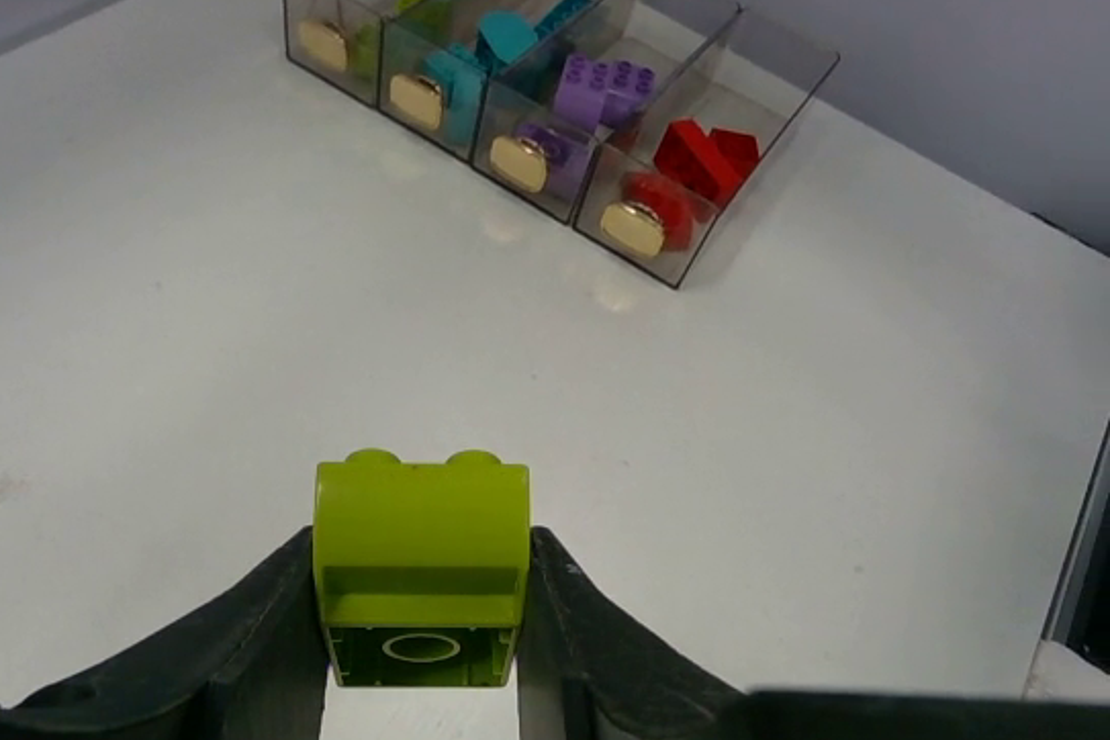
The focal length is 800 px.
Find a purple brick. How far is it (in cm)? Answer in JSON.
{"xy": [567, 148], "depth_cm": 46.7}
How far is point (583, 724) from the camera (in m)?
0.070
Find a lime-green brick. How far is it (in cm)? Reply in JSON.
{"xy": [422, 544], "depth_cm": 11.4}
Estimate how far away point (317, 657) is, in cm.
13.0
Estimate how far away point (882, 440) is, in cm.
45.3
